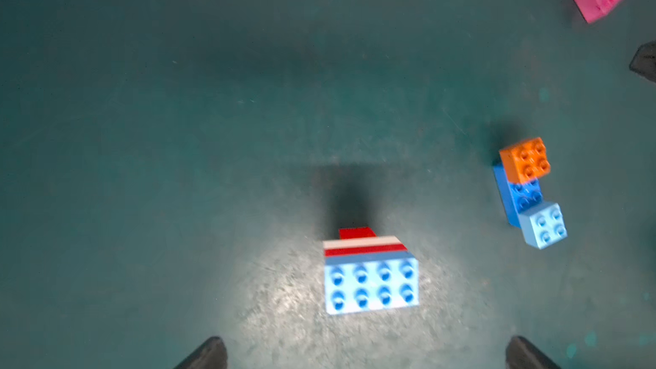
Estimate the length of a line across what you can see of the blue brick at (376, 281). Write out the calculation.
Physical size ≈ 6.4 cm
Opposite edges: (324, 286), (417, 278)
Apparent size = √((417 − 324)² + (286 − 278)²) = 93 px
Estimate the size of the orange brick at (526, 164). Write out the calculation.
Physical size ≈ 3.4 cm
Opposite edges: (519, 143), (532, 180)
Apparent size = √((532 − 519)² + (180 − 143)²) = 39 px
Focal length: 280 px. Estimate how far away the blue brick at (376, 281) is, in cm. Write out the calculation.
Distance = focal length × physical size ÷ apparent size = 280 × 6.4 ÷ 93 = 19.3 cm
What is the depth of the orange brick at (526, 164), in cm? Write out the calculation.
Distance = focal length × physical size ÷ apparent size = 280 × 3.4 ÷ 39 = 24.4 cm
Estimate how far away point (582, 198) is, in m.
0.315
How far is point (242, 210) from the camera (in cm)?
26.4
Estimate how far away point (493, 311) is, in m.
0.315
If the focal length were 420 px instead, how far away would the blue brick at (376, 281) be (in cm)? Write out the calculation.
Distance = focal length × physical size ÷ apparent size = 420 × 6.4 ÷ 93 = 28.9 cm
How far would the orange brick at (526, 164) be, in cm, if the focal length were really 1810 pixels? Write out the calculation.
Distance = focal length × physical size ÷ apparent size = 1810 × 3.4 ÷ 39 = 157.8 cm
